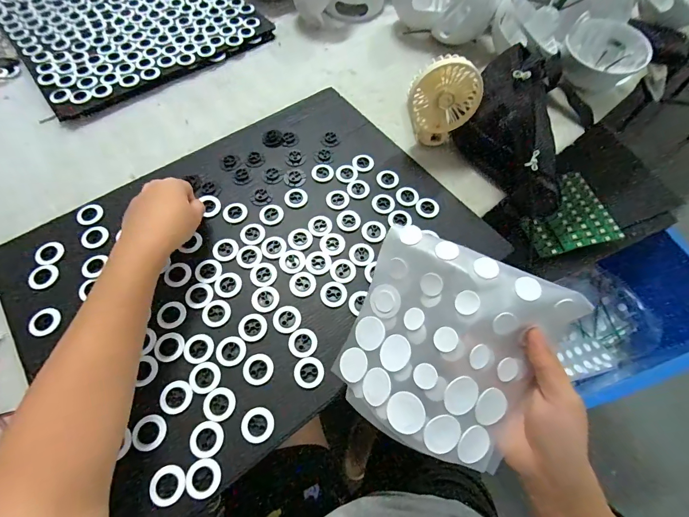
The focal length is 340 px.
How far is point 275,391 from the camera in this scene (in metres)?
0.32

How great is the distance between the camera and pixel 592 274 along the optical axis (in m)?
0.78

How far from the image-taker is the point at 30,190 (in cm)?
42.4

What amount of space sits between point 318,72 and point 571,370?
74.0 centimetres

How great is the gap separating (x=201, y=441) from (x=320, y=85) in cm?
49.3

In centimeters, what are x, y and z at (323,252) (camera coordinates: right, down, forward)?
(-2.3, -0.6, 39.0)

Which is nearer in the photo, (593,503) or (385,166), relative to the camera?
(593,503)

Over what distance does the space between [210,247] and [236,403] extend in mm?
172

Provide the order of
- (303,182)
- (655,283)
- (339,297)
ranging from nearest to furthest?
(339,297)
(303,182)
(655,283)

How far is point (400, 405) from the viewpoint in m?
0.26

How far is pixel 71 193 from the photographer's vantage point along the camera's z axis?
42.7 cm

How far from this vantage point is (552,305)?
24.3cm

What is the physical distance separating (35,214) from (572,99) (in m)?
0.73

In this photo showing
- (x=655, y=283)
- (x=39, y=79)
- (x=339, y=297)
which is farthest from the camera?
(x=655, y=283)

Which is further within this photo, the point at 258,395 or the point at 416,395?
the point at 258,395

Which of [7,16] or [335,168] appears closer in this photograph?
[335,168]

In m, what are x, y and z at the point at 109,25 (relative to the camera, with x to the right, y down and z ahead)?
(-0.385, -0.382, 0.562)

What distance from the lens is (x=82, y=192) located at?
1.411ft

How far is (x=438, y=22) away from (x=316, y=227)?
1.303 ft

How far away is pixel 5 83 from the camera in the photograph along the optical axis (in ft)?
1.71

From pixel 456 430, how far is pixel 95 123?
0.58 m

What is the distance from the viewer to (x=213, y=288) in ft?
1.21

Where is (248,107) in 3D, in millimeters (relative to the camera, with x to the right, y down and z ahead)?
(-142, -223, 507)
